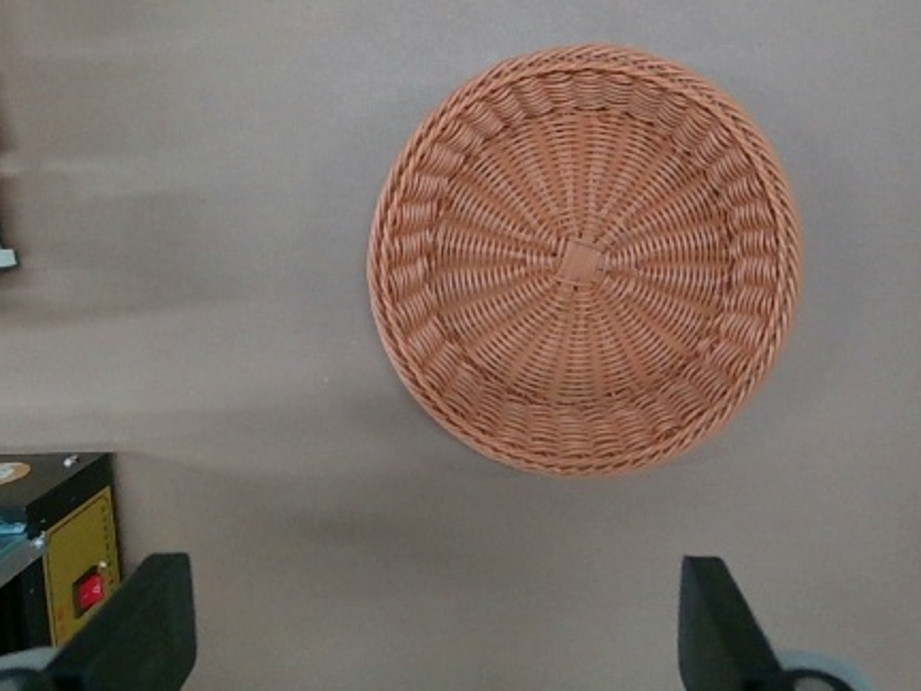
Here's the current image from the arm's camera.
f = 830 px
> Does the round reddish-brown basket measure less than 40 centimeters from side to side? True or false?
True.
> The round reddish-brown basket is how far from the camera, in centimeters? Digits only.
60.2
